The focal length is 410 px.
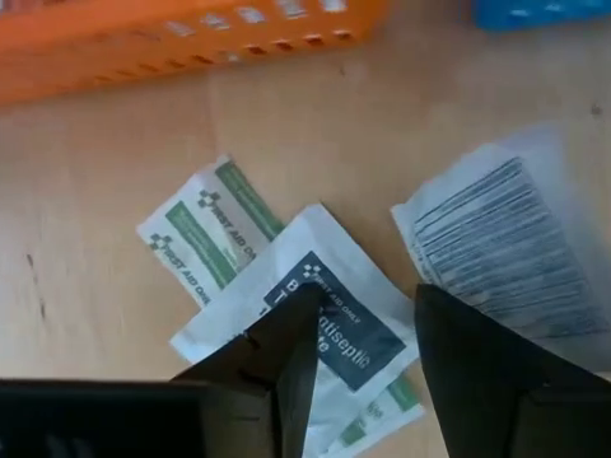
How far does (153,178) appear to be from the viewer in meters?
0.117

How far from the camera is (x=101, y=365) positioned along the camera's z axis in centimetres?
12.5

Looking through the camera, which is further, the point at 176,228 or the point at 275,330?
the point at 176,228

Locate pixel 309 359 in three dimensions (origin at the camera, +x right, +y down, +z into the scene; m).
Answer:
(0.001, 0.029, 0.091)

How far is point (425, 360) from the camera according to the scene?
0.092m

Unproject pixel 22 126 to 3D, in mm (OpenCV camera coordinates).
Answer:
(-83, -30, 123)

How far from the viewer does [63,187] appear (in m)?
0.123

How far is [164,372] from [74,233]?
0.160 feet

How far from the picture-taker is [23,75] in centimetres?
9.2

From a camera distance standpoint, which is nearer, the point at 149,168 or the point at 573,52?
the point at 573,52

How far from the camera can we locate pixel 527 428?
0.055 metres

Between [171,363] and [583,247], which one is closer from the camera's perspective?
[583,247]

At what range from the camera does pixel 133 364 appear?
0.405ft

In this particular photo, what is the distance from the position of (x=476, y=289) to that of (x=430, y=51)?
60 millimetres

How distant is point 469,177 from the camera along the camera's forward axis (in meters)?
0.100

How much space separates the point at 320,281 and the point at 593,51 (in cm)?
8.6

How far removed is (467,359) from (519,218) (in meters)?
0.044

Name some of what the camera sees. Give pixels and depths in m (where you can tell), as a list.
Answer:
- orange bin (140, 46): 0.083 m
- white packet (325, 312)
- barcode packet (509, 248): 0.099 m
- green-striped packet (206, 234): 0.115 m
